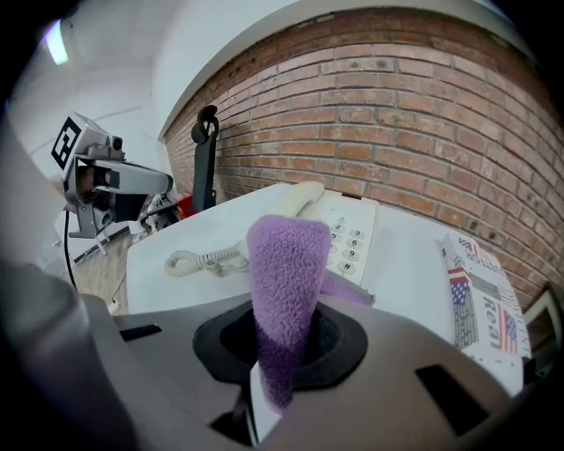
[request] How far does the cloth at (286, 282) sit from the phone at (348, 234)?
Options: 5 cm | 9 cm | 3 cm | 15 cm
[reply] 15 cm
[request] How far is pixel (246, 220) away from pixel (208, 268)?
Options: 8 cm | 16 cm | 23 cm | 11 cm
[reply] 16 cm
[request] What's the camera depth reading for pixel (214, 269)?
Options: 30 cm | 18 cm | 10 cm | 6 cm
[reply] 18 cm
